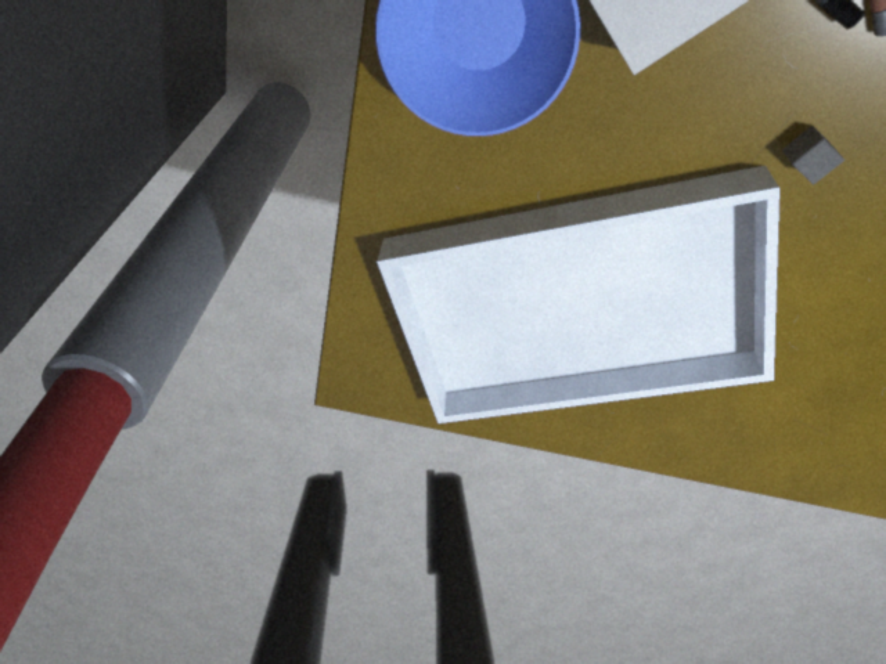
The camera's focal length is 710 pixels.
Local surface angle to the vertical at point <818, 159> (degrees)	90
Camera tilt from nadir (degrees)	39
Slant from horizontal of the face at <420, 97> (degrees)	51
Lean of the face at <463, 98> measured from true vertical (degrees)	44
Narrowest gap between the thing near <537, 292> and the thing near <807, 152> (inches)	0.5
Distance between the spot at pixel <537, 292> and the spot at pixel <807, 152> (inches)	7.6
